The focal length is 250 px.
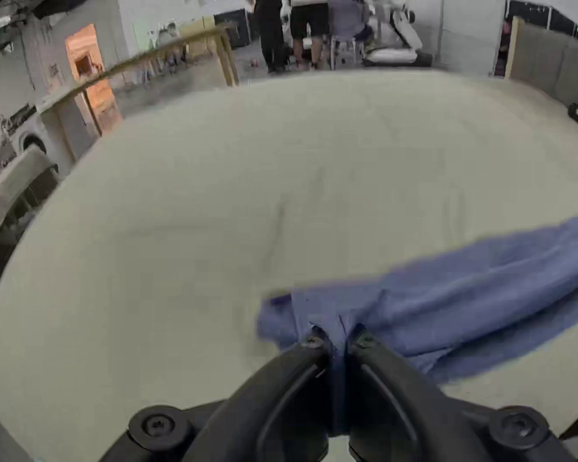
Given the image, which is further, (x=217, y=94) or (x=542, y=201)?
(x=217, y=94)

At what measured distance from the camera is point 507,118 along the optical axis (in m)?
0.446

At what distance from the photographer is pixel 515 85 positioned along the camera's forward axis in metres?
0.683

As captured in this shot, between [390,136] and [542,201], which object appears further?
[390,136]

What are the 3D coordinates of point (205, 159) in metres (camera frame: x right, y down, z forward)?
(-0.167, -0.136, 0.462)

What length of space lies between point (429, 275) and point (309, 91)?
672mm

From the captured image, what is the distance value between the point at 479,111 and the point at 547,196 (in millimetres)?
372

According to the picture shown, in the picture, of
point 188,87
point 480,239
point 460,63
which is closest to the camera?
point 480,239

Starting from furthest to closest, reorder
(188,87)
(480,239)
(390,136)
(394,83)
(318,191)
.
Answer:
(188,87), (394,83), (390,136), (318,191), (480,239)

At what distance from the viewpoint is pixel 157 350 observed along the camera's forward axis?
0.217 m

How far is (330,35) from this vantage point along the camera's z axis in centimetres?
223.9

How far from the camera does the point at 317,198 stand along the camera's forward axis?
32.4 cm

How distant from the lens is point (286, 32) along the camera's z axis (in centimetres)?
226.0

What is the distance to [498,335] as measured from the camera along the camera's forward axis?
0.505ft

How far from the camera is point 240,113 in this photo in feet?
2.034

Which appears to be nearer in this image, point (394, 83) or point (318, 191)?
point (318, 191)

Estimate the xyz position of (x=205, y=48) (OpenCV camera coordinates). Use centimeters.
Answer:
(-269.3, -515.8, 574.5)

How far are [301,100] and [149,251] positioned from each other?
0.547m

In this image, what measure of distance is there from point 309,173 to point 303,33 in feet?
9.366

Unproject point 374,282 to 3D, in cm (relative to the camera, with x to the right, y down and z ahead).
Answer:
(7.8, 4.9, 21.7)

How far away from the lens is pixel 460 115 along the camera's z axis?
1.538 feet

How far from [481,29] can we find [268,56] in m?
2.521

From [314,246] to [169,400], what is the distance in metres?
0.218
